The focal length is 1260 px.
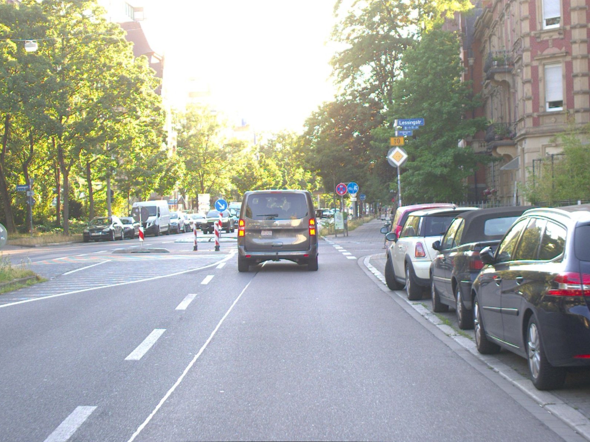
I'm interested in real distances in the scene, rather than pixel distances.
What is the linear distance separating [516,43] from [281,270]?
40767mm

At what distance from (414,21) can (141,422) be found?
6728 cm

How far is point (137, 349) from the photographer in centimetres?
1387

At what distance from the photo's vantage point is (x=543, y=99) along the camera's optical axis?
184ft

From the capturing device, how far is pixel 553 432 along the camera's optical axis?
28.5 feet

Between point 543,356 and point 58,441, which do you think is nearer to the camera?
point 58,441

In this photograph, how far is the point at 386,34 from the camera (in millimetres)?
75927

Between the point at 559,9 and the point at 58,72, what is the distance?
25.3 m

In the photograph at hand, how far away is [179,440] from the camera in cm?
840

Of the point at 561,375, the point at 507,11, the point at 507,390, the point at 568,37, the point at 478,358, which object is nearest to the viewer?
the point at 561,375

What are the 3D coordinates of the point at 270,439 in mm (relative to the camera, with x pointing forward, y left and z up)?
(8431, 163, -1448)

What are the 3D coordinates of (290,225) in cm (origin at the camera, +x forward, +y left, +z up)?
(2817, 10, -10)

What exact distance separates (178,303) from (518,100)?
4979 cm

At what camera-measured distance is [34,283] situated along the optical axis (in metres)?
24.8

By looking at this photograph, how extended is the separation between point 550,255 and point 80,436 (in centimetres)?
409

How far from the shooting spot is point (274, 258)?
28.1 m

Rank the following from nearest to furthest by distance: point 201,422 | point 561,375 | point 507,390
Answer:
point 201,422, point 561,375, point 507,390

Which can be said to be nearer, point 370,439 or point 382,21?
point 370,439

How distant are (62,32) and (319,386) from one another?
58.9 metres

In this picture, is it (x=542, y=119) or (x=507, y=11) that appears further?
(x=507, y=11)

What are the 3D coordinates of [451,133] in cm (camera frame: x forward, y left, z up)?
(6818, -843, 470)

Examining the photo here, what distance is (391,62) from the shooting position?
2916 inches

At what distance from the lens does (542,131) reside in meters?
56.1
